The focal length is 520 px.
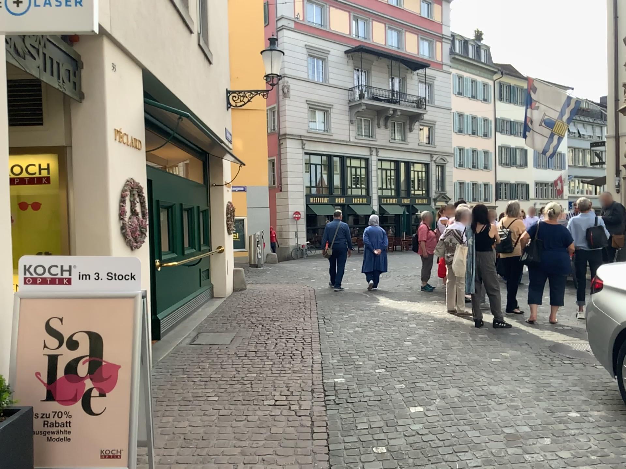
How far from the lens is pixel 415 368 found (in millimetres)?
4852

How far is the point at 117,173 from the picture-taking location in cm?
452

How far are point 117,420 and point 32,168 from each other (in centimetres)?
265

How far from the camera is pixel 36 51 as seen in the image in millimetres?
3475

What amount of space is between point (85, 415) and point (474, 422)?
8.22 feet

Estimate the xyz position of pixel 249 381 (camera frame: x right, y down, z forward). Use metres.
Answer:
(-0.53, 1.34, 4.72)

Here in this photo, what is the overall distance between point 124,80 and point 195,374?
2.78 m

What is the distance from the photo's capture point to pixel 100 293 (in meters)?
2.65

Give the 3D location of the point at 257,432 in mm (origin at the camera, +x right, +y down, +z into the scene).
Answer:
(-358, 1387, 3617)

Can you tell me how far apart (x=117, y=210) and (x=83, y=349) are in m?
2.07

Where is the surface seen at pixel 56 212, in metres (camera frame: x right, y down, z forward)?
(-2.12, -0.19, 4.35)

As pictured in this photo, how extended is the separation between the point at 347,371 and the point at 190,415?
1.64 m

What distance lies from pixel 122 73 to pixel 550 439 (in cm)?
437

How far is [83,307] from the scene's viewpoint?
2.66 m

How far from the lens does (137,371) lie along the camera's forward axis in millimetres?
2596

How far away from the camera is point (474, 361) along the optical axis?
16.3ft

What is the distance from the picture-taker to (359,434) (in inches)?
140

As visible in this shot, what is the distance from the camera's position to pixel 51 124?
4.35m
